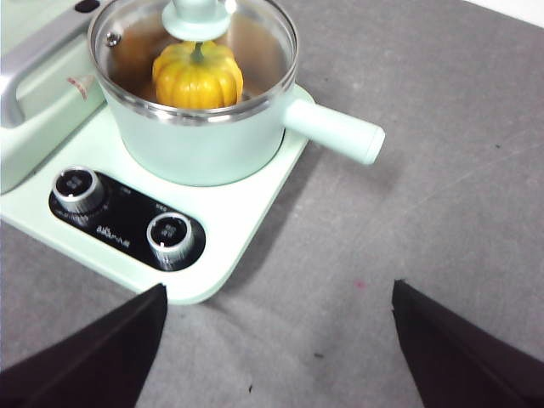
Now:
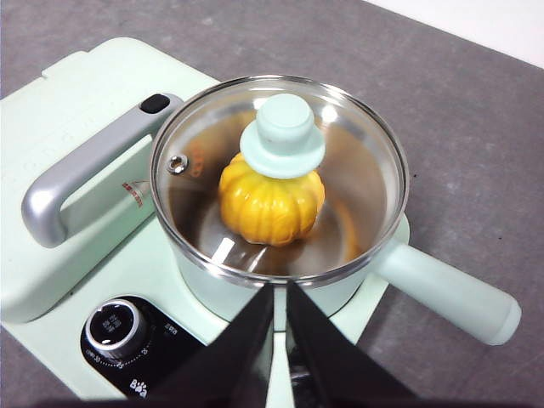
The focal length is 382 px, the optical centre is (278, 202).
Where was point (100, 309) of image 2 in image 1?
[63, 174]
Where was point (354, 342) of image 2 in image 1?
[274, 191]
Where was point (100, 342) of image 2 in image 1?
[66, 195]
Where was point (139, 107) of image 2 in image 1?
[74, 8]
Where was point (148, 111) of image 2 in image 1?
[82, 11]
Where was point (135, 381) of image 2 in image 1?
[100, 226]
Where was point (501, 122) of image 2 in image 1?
[397, 33]
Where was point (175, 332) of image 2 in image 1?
[129, 192]
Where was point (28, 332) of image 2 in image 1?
[3, 202]
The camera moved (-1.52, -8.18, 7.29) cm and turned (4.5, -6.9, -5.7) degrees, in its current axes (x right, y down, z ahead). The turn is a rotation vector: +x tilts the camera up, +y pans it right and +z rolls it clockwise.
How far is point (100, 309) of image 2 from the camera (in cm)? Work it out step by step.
Same point in image 1: (63, 174)
Lens distortion: small
With the camera's turn undone = (63, 174) rotated by (-4.5, 6.9, 5.7) degrees = (123, 187)
Disparity in y = 187 - 309 = -122 px
Pixels from centre = 187 - 202 = -15 px
Depth = (focal length * move down - pixels from centre * move ahead) / disparity = (382 * (-8.18) - (-15) * 7.29) / (-122) = (-3124.76 - (-109.35)) / (-122) = -3015.41 / (-122) = 24.7 cm
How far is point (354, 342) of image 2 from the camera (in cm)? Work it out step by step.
Same point in image 1: (274, 191)
Lens distortion: small
With the camera's turn undone = (274, 191) rotated by (-4.5, 6.9, 5.7) degrees = (320, 223)
Disparity in y = 223 - 342 = -119 px
Pixels from centre = 223 - 202 = 21 px
Depth = (focal length * move down - pixels from centre * move ahead) / disparity = (382 * (-8.18) - 21 * 7.29) / (-119) = (-3124.76 - 153.09) / (-119) = -3277.85 / (-119) = 27.5 cm
